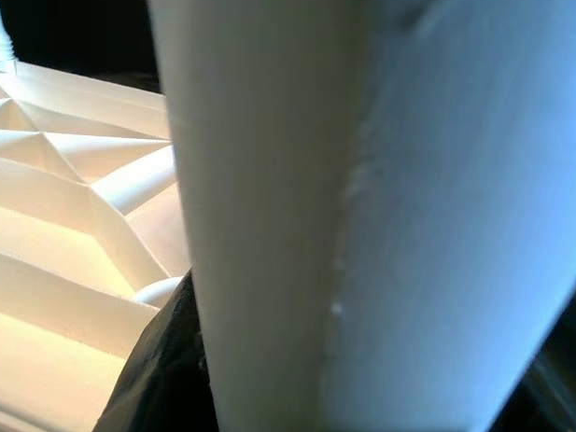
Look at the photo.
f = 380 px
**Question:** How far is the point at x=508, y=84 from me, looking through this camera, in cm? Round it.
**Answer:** around 4cm

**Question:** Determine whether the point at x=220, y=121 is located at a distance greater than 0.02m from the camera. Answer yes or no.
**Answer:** yes

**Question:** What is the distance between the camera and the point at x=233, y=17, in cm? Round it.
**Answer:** around 4cm

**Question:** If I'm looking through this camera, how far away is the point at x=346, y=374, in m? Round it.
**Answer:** around 0.05m

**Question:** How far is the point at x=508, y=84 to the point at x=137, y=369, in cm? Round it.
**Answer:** around 6cm

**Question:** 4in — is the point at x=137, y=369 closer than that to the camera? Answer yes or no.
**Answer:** yes

